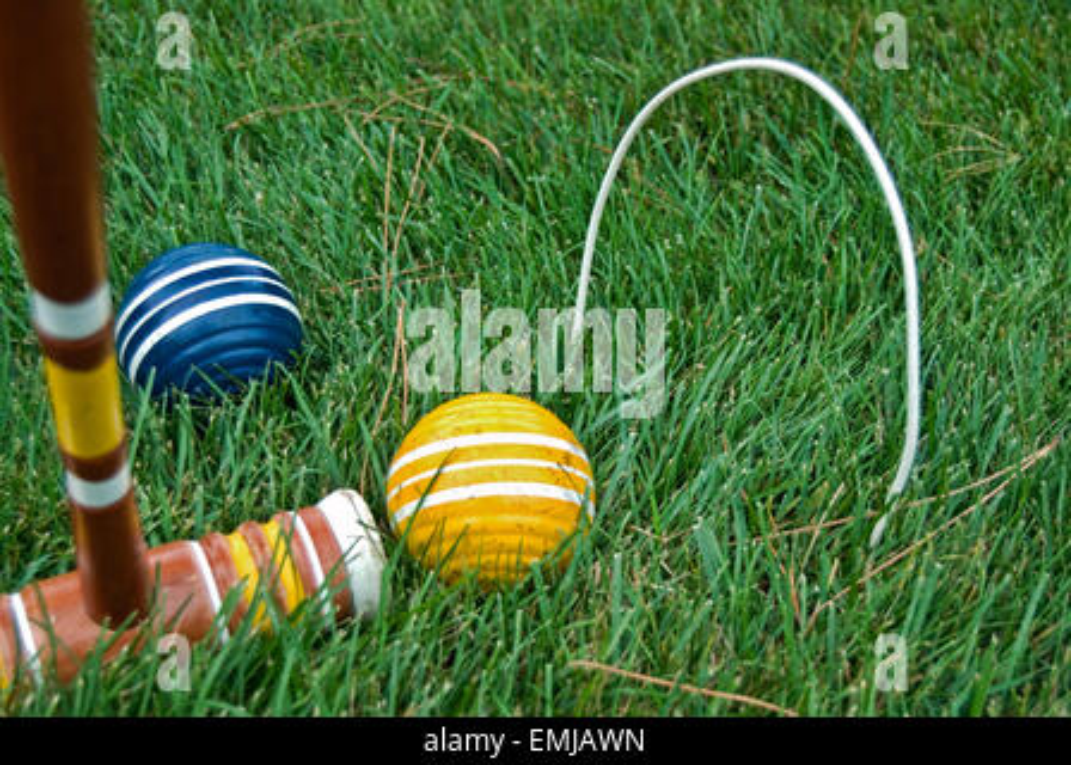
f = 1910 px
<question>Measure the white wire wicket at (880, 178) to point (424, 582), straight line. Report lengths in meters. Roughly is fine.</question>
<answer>Around 0.25 meters</answer>
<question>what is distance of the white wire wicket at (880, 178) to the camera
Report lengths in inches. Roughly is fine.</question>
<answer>Around 31 inches</answer>
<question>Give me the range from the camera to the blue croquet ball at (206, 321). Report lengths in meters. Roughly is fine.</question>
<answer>Around 0.86 meters</answer>
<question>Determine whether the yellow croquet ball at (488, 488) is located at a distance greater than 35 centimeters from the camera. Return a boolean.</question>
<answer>True</answer>
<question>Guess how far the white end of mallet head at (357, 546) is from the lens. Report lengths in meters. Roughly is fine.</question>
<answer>Around 0.78 meters</answer>
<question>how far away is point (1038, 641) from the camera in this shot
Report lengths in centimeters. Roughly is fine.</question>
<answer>Around 80 centimeters</answer>
